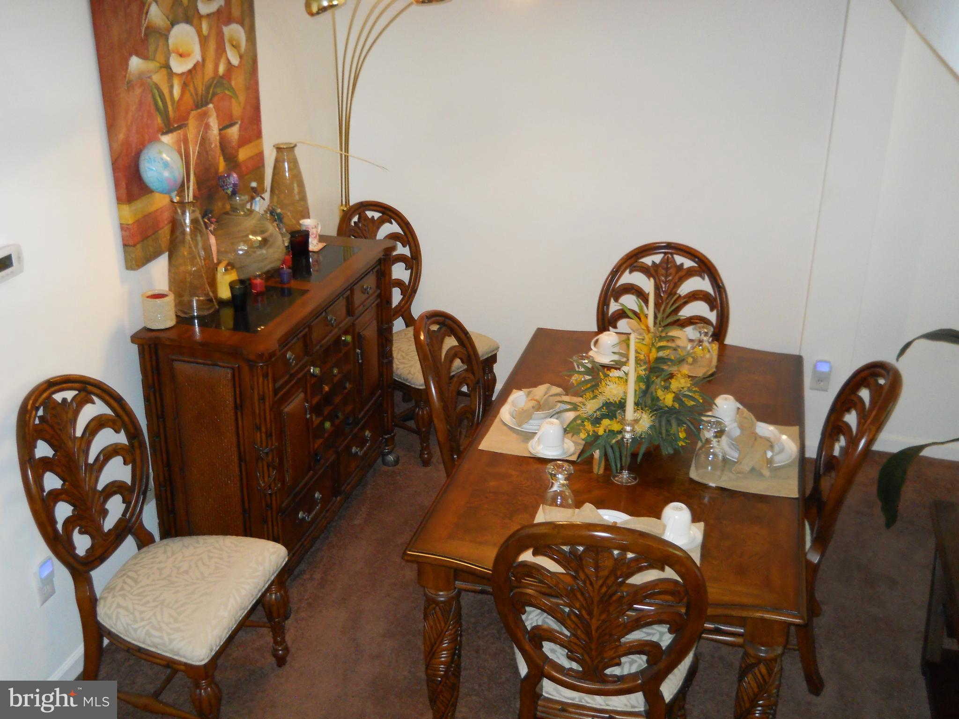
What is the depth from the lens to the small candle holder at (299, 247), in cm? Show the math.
Opposite edges: (298, 229), (298, 260)
Physical size across the line of sight ≈ 12.4 cm
Size in pixels = 260 - 229 = 31 px
Focal length ≈ 1030 px
Depth = focal length · physical size / size in pixels = 1030 · 12.4 / 31 = 412.0 cm
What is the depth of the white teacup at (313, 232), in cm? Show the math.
Opposite edges: (308, 218), (315, 251)
Physical size across the line of sight ≈ 14.1 cm
Size in pixels = √((315 - 308)² + (251 - 218)²) = 34 px
Depth = focal length · physical size / size in pixels = 1030 · 14.1 / 34 = 427.1 cm
